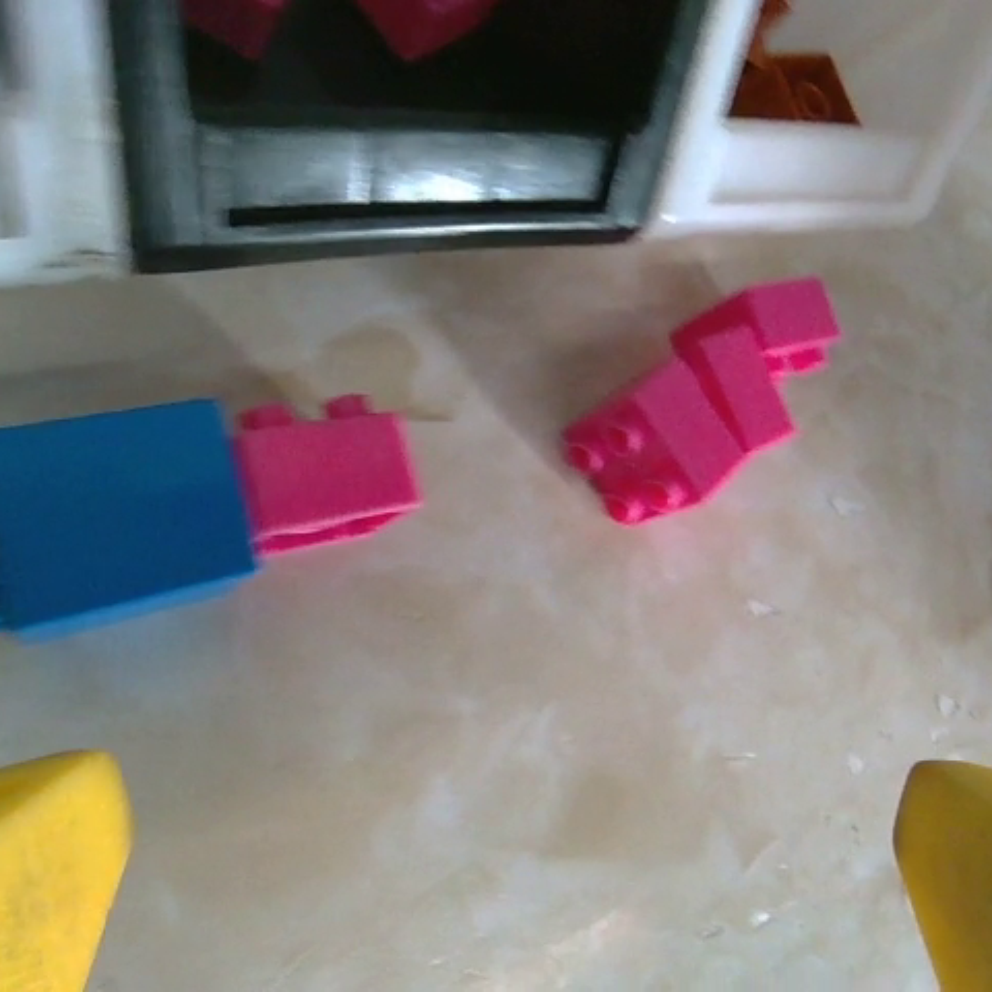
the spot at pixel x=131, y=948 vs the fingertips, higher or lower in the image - lower
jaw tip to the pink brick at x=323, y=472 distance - 0.075 m
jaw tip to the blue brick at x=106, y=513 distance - 0.080 m
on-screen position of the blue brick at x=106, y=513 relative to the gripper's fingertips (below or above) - above
